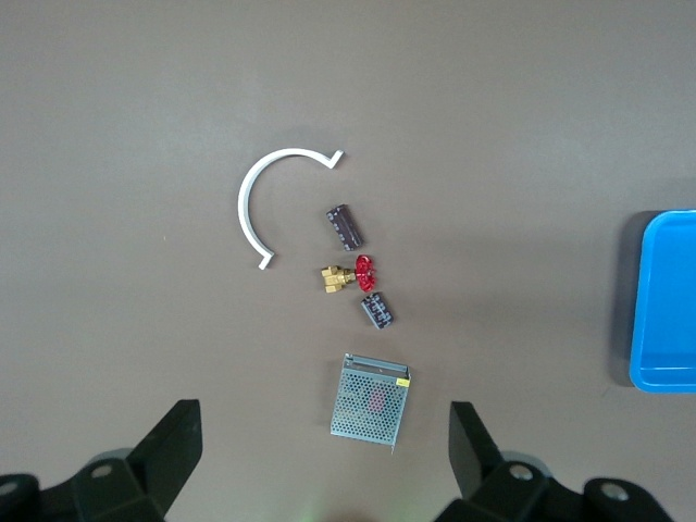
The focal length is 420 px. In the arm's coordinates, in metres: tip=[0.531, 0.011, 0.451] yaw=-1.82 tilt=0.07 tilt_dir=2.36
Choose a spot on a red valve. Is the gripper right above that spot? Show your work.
Red valve: at (363, 263)
Going straight down, the gripper lands at: (355, 265)
Error right in the image: about 0.012 m
Error up in the image: about 0.003 m
Image right, in the arm's axes = (cos(yaw), sin(yaw)) = (cos(-1.82), sin(-1.82)) = (-0.247, -0.969)
Image up, in the arm's axes = (-sin(yaw), cos(yaw)) = (0.969, -0.247)
Move = error right * image right + error up * image up = 0.012 * (-0.247, -0.969) + 0.003 * (0.969, -0.247) = (0.000, -0.012) m
Goal = tip + move = (0.531, 0.011) + (0.000, -0.012) = (0.531, -0.001) m
Length of the move = sqrt(0.000^2 + (-0.012)^2) = 0.012 m
Lined up (within 0.02 m)? 0.012 < 0.02, so yes
